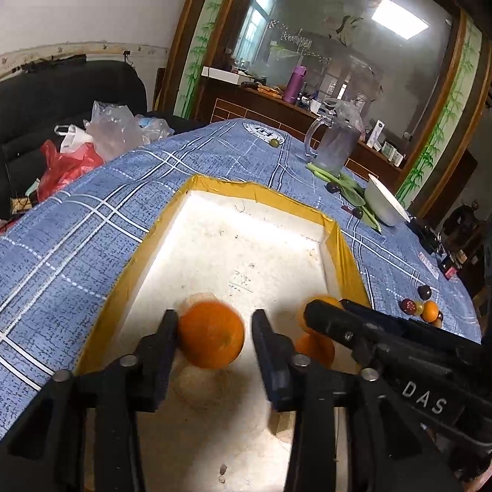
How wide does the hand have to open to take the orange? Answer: 31 millimeters.
